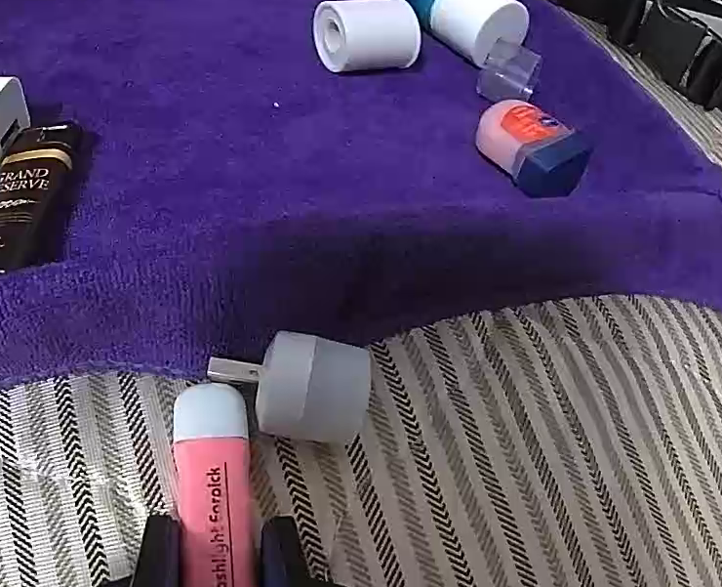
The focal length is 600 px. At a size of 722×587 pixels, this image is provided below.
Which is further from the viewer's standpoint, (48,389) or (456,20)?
(456,20)

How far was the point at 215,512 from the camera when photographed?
4.30 inches

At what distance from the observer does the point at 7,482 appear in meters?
0.11

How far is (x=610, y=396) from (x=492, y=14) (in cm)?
15.2

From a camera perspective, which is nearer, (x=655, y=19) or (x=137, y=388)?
(x=137, y=388)

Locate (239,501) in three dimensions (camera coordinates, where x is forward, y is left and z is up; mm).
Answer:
(112, 23, -41)

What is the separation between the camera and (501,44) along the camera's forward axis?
0.739 ft

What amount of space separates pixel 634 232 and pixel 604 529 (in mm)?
82

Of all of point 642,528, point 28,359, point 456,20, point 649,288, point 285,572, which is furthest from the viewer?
point 456,20

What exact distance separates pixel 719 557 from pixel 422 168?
0.497ft

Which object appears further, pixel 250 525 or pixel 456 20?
pixel 456 20

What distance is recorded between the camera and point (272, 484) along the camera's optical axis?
12.7cm

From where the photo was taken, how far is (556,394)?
0.16 metres

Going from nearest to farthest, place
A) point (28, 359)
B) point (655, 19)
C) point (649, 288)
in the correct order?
point (28, 359) → point (649, 288) → point (655, 19)

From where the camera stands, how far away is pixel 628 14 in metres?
0.31

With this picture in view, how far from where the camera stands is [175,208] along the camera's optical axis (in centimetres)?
16.4

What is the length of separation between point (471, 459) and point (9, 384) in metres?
0.11

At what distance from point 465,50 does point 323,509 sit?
0.19 meters

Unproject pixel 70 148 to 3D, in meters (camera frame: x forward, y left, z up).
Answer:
(0.159, 0.083, 0.045)

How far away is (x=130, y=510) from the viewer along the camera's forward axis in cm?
11.7

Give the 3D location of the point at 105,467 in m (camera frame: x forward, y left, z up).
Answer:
(0.121, 0.057, -0.039)

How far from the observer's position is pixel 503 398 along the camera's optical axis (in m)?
0.15

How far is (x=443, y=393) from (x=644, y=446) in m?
0.07
